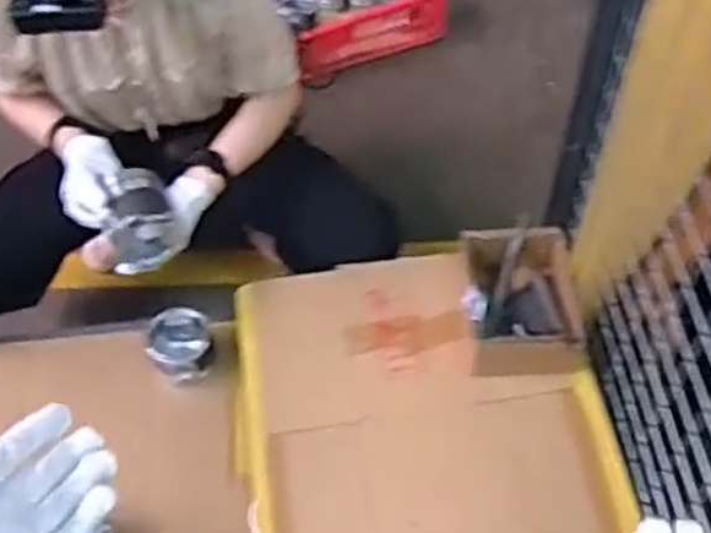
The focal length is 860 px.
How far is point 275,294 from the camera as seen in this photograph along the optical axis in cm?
132.0

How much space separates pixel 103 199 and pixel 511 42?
1.229 meters

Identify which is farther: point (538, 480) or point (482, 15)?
point (482, 15)

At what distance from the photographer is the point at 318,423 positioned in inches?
45.95

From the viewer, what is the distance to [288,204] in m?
1.491

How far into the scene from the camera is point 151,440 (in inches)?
50.95

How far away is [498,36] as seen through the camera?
6.882 ft

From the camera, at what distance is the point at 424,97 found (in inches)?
80.19

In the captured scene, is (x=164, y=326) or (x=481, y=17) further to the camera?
(x=481, y=17)

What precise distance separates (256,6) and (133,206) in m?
0.331

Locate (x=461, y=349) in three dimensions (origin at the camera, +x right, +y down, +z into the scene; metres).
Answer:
(0.155, 0.122, 1.252)

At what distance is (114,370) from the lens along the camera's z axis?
1301 mm

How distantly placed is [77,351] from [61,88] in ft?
1.312

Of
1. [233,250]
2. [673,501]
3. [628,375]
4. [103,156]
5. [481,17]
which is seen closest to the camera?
[673,501]

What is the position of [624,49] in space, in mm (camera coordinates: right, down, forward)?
(318, -256, 1018)

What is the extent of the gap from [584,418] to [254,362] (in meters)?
0.476

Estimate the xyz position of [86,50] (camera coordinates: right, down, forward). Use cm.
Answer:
(-38.7, -31.0, 124.6)

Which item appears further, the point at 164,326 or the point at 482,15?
the point at 482,15

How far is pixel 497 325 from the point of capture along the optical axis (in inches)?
48.84

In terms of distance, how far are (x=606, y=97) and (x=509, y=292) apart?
31.7 cm

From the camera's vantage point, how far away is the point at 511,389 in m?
1.179

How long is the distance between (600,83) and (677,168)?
14.5 centimetres

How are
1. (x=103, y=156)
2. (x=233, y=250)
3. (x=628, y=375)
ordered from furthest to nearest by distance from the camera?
1. (x=233, y=250)
2. (x=103, y=156)
3. (x=628, y=375)
